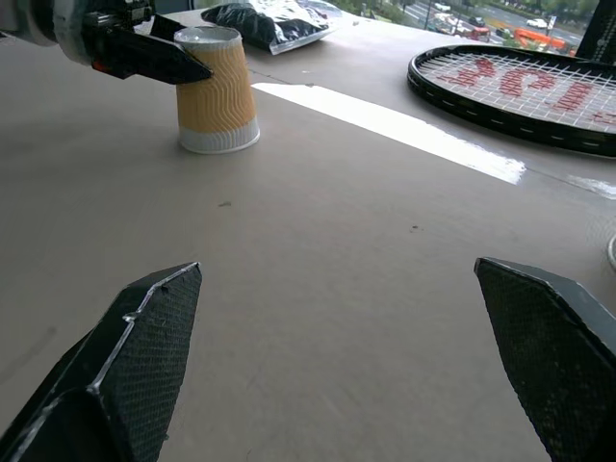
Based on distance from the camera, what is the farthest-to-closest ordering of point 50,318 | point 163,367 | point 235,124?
point 235,124
point 50,318
point 163,367

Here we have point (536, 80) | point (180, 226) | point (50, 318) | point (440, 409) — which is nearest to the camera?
point (440, 409)

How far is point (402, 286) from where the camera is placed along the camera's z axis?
0.691 feet

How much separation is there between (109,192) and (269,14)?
0.38 metres

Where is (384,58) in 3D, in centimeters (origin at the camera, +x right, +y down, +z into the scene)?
(11.2, -23.9, 51.9)

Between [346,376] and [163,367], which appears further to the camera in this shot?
[346,376]

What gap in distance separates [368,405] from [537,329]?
0.336ft

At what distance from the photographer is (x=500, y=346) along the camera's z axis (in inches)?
3.53

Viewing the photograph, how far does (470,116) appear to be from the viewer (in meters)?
0.38

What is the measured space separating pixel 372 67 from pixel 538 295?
47.4 centimetres

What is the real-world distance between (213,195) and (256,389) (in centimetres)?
15.4

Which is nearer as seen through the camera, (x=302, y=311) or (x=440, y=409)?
(x=440, y=409)

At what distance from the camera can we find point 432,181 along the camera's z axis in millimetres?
292

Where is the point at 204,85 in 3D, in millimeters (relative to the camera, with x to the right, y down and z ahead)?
(-76, -113, 290)

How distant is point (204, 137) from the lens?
316mm

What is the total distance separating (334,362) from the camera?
0.576 ft

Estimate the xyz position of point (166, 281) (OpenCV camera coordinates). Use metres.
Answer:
(-0.029, 0.011, 0.081)

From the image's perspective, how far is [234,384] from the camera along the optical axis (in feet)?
0.55

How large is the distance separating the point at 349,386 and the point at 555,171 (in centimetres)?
26.4

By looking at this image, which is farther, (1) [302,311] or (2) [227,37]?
(2) [227,37]

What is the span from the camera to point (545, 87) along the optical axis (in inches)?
16.92

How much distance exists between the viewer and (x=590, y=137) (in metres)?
0.33

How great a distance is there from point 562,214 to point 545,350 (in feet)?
0.77
